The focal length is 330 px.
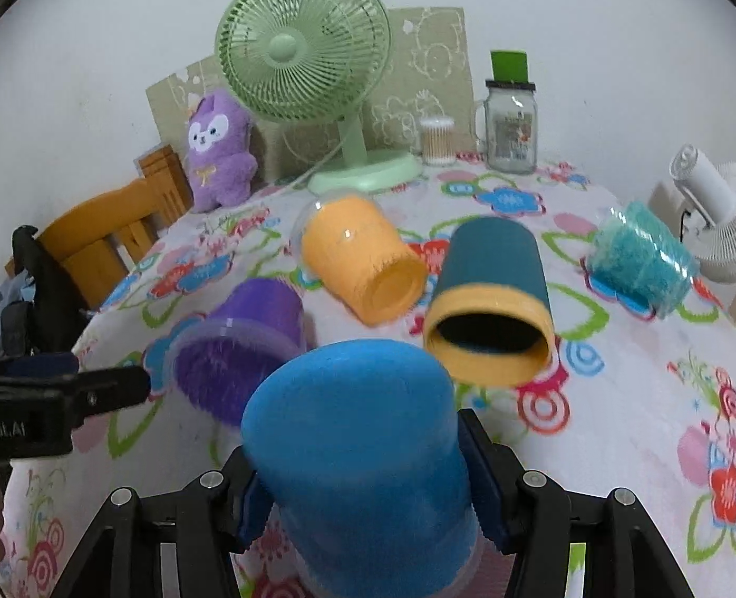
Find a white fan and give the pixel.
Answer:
(727,215)

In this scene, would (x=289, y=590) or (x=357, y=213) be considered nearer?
(x=289, y=590)

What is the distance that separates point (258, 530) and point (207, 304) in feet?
0.83

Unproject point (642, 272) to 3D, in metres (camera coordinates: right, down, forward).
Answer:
(0.193, -0.025, 0.168)

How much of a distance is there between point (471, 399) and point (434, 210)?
0.785ft

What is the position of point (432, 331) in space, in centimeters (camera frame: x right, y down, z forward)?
(3.2, 1.6, 16.0)

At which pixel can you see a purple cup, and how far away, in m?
(247, 341), 0.128 m

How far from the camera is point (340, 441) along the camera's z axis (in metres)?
0.07

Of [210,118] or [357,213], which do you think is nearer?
[357,213]

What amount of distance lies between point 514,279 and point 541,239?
0.533ft

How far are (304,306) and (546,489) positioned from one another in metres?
0.21

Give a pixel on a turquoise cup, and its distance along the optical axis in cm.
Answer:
[639, 264], 16.8 cm

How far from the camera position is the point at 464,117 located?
19.43 inches

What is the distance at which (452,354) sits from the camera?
0.17 metres

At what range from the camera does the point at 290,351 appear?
13.5 cm

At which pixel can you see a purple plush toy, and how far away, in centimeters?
(220, 149), 45.2 centimeters

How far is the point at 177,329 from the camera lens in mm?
257

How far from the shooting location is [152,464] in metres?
0.15

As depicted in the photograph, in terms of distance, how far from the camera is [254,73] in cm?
29.6

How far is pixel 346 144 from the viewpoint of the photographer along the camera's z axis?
44.0cm

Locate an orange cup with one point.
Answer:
(359,256)

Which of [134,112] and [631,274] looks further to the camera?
[134,112]

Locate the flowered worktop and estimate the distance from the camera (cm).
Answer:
(639,420), 12.2 cm
